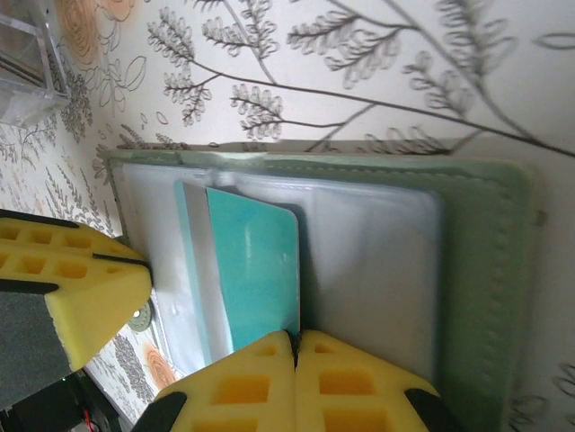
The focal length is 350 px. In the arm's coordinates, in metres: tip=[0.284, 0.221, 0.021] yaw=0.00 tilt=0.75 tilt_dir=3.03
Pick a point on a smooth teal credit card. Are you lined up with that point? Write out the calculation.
Smooth teal credit card: at (261, 271)
Where the gripper would land if lowered straight down: (319, 329)
Gap right in the picture ≈ -0.013 m
Gap up in the picture ≈ 0.019 m
Picture right, in the arm's axes = (cos(yaw), sin(yaw)) = (cos(0.00), sin(0.00)) = (1.000, 0.000)
Picture up, in the arm's axes = (-sin(yaw), cos(yaw)) = (0.000, 1.000)
Move = gap right × picture right + gap up × picture up = -0.013 × (1.000, 0.000) + 0.019 × (0.000, 1.000) = (-0.013, 0.019) m
New position = tip + move = (0.284, 0.221) + (-0.013, 0.019) = (0.271, 0.240) m
Distance to move = √((-0.013)² + 0.019²) = 0.023 m
Lined up (within 0.02 m)? 0.023 ≥ 0.02, so no
